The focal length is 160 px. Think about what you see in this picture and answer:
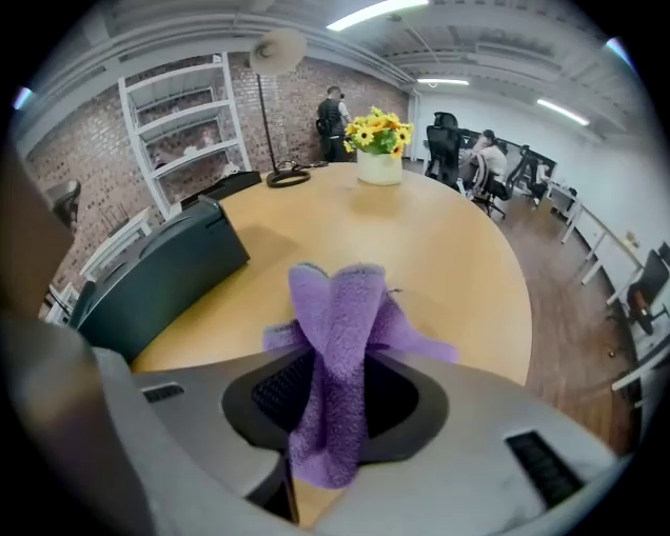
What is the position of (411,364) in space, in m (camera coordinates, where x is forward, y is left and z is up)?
(0.068, -0.038, -0.049)

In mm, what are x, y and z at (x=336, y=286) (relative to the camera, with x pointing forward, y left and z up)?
(96, -1, -12)

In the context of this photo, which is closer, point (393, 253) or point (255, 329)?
point (255, 329)

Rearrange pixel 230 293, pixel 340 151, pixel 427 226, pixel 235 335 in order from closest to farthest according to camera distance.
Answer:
pixel 235 335
pixel 230 293
pixel 427 226
pixel 340 151

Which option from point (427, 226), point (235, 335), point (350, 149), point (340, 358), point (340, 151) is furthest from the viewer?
point (340, 151)

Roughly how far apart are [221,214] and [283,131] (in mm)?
2947

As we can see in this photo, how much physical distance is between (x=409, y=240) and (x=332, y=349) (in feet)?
0.575

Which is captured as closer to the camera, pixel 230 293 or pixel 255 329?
pixel 255 329

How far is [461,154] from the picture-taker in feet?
3.995

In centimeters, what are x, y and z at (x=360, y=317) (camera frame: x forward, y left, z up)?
(8.4, -1.4, -2.7)

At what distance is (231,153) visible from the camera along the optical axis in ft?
5.541

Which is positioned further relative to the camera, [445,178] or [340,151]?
[340,151]

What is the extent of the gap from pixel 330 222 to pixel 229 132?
102.71 inches

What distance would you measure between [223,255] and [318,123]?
2860 mm

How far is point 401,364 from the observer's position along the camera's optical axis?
2.75 inches

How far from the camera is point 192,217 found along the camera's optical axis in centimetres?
13.0

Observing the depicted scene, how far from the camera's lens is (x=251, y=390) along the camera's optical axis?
0.047 metres

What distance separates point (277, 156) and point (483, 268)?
295.7cm

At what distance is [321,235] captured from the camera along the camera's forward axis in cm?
22.6

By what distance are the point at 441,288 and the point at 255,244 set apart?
9.82 inches

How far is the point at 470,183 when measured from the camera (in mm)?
1324

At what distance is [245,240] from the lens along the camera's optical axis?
237 mm

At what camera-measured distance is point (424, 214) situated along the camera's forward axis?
0.249 m
